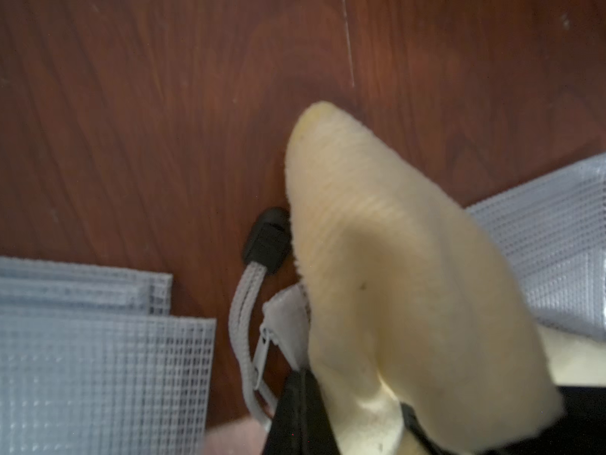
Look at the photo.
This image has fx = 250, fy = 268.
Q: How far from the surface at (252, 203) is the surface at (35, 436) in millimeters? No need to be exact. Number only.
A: 96
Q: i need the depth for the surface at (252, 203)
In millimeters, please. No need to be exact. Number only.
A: 88
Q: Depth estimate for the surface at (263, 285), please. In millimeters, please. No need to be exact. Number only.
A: 91
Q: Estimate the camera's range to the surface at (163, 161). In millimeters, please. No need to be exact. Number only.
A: 81
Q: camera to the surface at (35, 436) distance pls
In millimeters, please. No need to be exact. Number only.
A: 79
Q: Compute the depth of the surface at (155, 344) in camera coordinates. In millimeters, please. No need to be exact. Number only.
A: 84
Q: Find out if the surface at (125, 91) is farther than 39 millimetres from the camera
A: yes
